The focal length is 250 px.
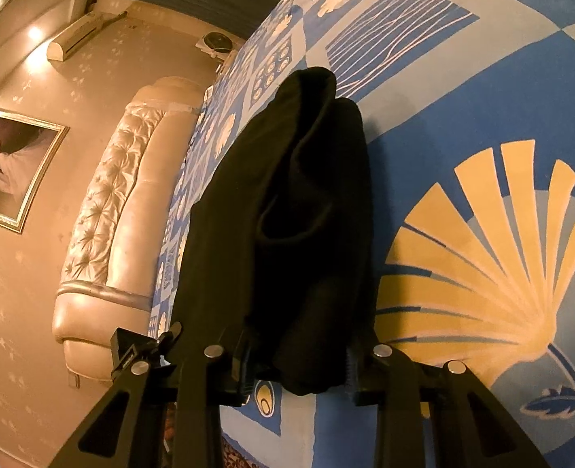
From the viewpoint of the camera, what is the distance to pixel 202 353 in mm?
76

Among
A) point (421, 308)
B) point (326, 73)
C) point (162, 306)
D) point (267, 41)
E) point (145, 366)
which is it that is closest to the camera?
point (145, 366)

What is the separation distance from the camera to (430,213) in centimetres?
10.3

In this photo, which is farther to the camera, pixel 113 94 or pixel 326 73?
pixel 113 94

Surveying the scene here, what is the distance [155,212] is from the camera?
1.17 m

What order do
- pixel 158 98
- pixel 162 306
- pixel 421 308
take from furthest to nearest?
pixel 158 98 > pixel 162 306 > pixel 421 308

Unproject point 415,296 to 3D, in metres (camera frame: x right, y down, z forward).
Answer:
(0.058, 0.028, 0.100)

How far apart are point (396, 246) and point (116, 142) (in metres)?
1.72

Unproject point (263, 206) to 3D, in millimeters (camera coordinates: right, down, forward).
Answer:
(-10, -11, 104)

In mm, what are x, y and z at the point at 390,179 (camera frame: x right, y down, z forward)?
(57, -31, 129)

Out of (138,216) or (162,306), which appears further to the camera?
(138,216)

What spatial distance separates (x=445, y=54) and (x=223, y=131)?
59.5cm

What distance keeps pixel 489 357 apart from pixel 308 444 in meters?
0.12

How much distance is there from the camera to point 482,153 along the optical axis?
0.08 m

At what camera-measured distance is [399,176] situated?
0.12m

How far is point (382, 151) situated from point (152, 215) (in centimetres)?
126.9

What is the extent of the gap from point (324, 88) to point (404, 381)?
0.14 metres

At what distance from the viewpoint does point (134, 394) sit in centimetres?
5.2

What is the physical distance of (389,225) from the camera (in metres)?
0.12

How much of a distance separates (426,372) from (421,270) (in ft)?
0.16

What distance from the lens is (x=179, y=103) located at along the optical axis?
1.44 metres

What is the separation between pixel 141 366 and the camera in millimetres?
65

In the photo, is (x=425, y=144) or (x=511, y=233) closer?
(x=511, y=233)
